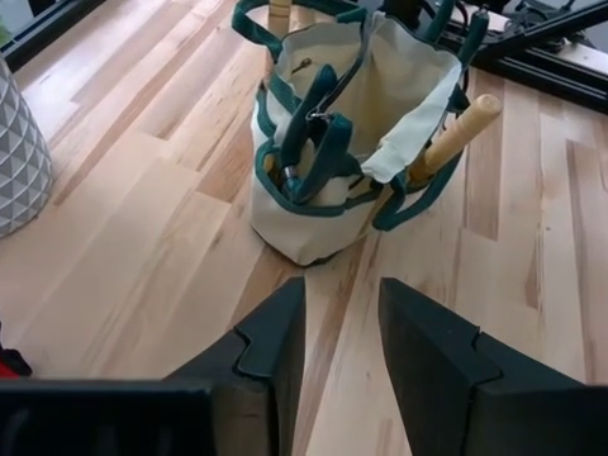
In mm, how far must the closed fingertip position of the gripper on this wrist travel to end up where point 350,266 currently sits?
271

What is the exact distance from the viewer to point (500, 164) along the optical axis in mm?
494

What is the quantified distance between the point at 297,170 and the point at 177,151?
0.194 m

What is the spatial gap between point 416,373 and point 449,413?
1.4cm

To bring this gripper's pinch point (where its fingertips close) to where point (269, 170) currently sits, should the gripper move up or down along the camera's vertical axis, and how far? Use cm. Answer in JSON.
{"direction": "up", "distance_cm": 6.0}

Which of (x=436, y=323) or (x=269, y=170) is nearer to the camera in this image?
(x=436, y=323)

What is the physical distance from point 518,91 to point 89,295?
1.971 ft

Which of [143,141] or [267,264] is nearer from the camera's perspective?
[267,264]

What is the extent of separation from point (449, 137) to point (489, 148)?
26.9cm

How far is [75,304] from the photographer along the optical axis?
315 mm

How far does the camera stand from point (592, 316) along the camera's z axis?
0.394m

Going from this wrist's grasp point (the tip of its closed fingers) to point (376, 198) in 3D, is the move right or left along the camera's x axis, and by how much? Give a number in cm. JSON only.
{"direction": "right", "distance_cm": 4.2}

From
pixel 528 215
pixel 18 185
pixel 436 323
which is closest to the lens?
pixel 436 323

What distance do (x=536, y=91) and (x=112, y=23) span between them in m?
0.588

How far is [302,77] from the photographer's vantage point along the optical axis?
0.346 meters

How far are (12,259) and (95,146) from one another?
13.3cm

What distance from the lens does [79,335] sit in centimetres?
30.4

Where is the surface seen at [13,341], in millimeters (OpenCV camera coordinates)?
(-210, 82, 293)

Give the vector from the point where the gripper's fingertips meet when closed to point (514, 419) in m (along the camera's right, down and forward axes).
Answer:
(0.015, 0.003, -0.061)

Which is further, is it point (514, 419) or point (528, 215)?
point (528, 215)

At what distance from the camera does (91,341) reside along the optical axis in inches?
11.90

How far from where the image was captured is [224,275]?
1.152 feet

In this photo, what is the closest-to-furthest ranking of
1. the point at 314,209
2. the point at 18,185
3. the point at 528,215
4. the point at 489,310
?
the point at 314,209 < the point at 18,185 < the point at 489,310 < the point at 528,215

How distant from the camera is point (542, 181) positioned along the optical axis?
490 mm

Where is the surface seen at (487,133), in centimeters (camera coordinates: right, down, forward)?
(23.3, -12.0, 52.0)

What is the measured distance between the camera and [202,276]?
13.64 inches

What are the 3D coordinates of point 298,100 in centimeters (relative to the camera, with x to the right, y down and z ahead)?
(-0.4, -8.4, 27.0)
